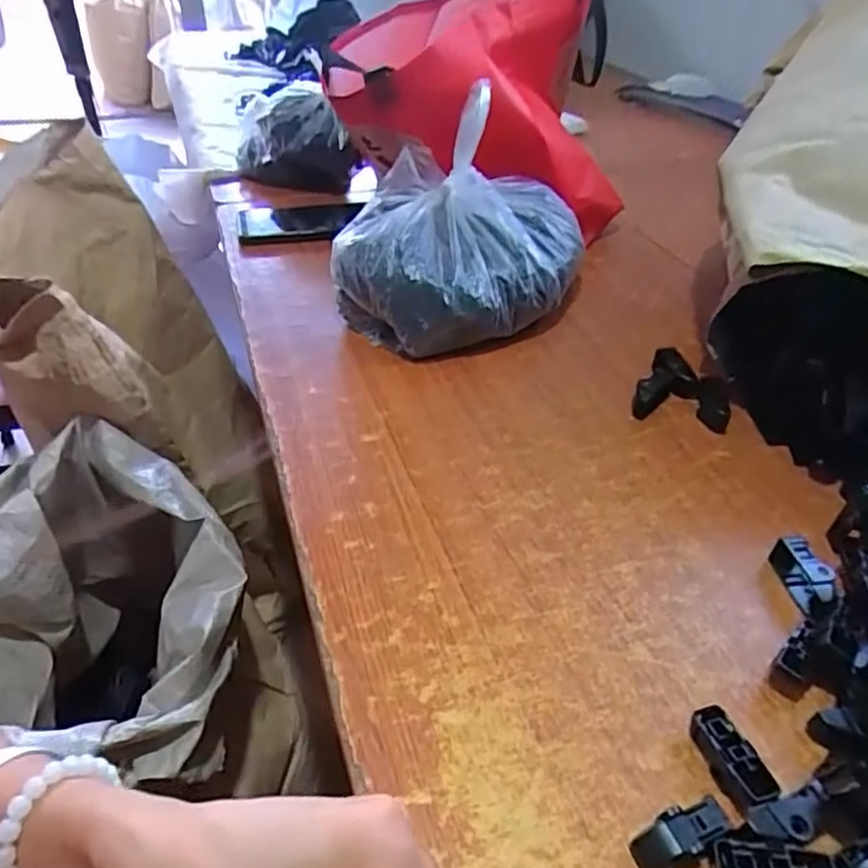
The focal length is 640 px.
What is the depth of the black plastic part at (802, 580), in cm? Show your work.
Endpoints: (782, 537), (826, 605)
Actual size ≈ 5.0 cm
Apparent size = sqrt((826 - 782)^2 + (605 - 537)^2) = 81 px
Depth = focal length * actual size / apparent size = 640 * 5.0 / 81 = 39.5 cm
